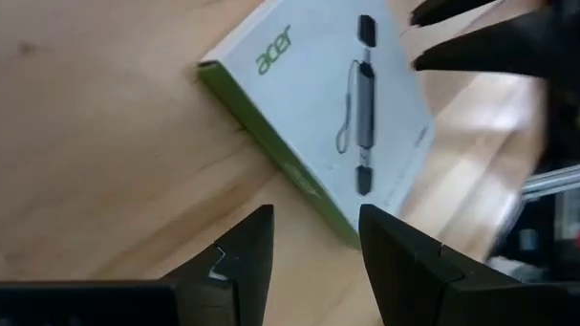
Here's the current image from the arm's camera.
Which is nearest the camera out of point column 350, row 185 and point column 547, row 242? It's point column 350, row 185.
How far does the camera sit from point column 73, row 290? That's 3.4 cm.
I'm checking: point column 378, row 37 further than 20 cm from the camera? Nope.
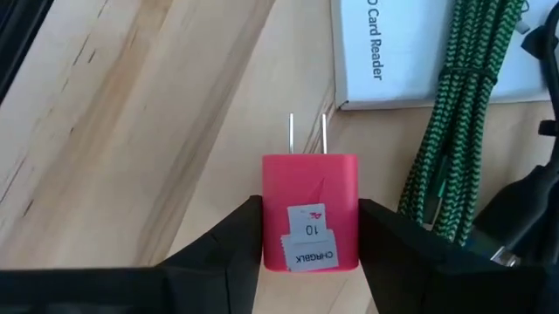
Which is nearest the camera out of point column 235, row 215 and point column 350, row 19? It's point column 235, row 215.
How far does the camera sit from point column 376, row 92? That's 11.2 cm.
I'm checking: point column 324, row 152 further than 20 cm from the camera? Nope.
